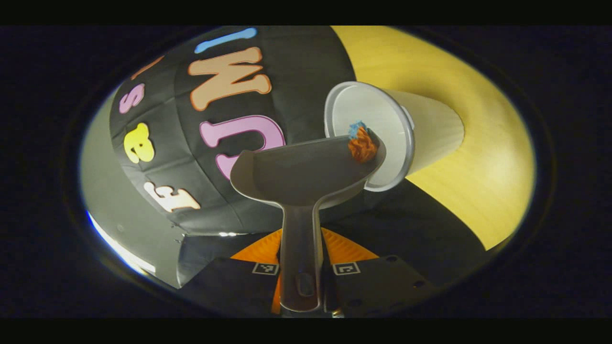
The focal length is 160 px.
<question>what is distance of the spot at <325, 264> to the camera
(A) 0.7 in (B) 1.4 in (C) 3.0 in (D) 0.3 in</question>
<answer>C</answer>
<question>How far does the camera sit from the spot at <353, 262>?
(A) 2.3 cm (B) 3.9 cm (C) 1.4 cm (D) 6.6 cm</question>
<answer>D</answer>
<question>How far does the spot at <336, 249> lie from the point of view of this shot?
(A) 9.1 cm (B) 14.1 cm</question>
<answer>A</answer>
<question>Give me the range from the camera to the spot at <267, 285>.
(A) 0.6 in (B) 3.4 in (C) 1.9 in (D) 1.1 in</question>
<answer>C</answer>
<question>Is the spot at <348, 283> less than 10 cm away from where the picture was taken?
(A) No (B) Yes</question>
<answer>B</answer>
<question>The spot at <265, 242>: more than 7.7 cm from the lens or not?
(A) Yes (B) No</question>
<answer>A</answer>
